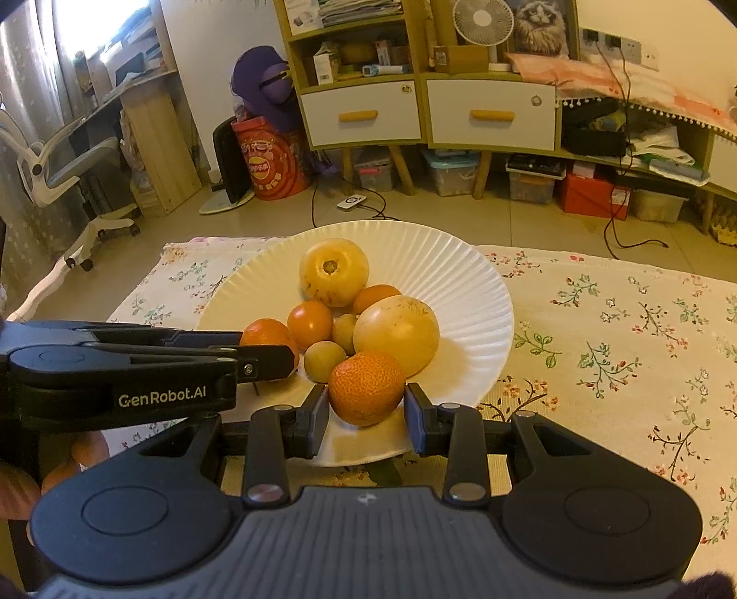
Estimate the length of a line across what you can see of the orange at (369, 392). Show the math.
True size ≈ 3.0 cm
Edges: (350, 358), (385, 418)
Size in pixels = √((385 − 350)² + (418 − 358)²) = 69 px
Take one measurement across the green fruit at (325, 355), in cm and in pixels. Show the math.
True size ≈ 2.7 cm
Edges: (308, 376), (335, 343)
Size in pixels = √((335 − 308)² + (376 − 343)²) = 43 px
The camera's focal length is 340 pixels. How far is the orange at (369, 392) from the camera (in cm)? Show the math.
Distance = focal length × true size ÷ size in pixels = 340 × 3.0 ÷ 69 = 14.8 cm
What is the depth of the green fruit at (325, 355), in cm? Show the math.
Distance = focal length × true size ÷ size in pixels = 340 × 2.7 ÷ 43 = 21.3 cm
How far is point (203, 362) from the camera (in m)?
0.105
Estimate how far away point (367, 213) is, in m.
1.035
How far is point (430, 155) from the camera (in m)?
0.992
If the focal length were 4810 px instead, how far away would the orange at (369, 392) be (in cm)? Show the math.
Distance = focal length × true size ÷ size in pixels = 4810 × 3.0 ÷ 69 = 209.1 cm
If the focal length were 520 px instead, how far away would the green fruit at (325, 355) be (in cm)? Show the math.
Distance = focal length × true size ÷ size in pixels = 520 × 2.7 ÷ 43 = 32.7 cm
